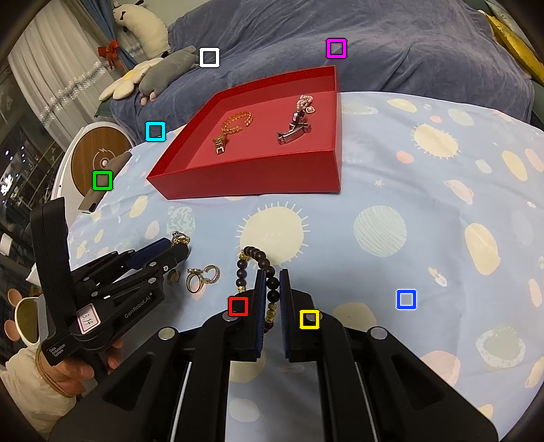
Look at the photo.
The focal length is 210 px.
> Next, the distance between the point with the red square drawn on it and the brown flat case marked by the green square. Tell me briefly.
Approximately 24.4 in.
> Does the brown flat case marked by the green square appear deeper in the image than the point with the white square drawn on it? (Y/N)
N
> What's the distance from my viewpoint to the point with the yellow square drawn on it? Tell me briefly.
Maybe 2.9 in.
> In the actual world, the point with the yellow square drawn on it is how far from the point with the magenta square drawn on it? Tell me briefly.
Around 31.7 in, point to point.
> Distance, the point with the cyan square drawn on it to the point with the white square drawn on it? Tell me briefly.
roughly 23.6 in
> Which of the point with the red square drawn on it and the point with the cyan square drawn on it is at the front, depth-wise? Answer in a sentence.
The point with the red square drawn on it is the nearer one.
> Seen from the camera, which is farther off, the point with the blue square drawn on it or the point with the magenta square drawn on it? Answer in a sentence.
The farther one is the point with the magenta square drawn on it.
